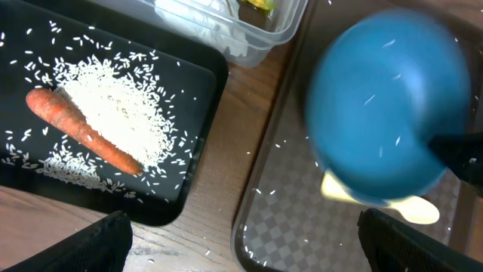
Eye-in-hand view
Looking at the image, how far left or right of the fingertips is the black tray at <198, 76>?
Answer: 5.2 centimeters to the left
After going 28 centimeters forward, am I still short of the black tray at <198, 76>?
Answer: no
